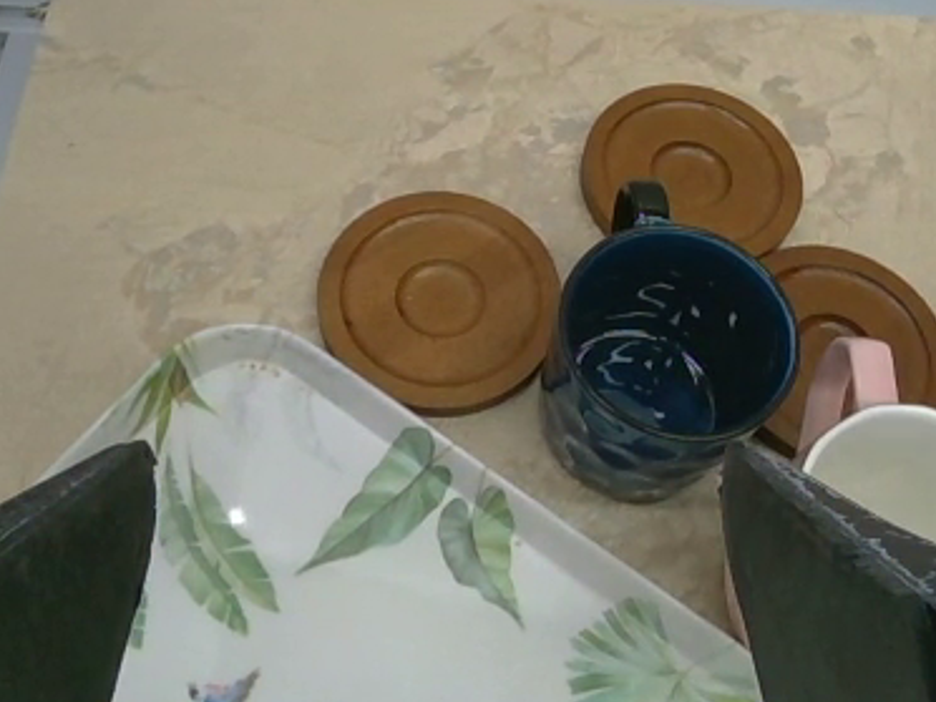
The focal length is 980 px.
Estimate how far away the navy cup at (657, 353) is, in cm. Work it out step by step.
Physical size: about 11.2 cm
Opposite edges: (569, 472), (736, 248)
Size in pixels = sqrt((736 - 569)^2 + (472 - 248)^2) = 279 px
Depth = focal length * physical size / size in pixels = 980 * 11.2 / 279 = 39.3 cm
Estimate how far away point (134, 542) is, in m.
0.139
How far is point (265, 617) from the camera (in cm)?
37.4
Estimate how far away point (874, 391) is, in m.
0.336
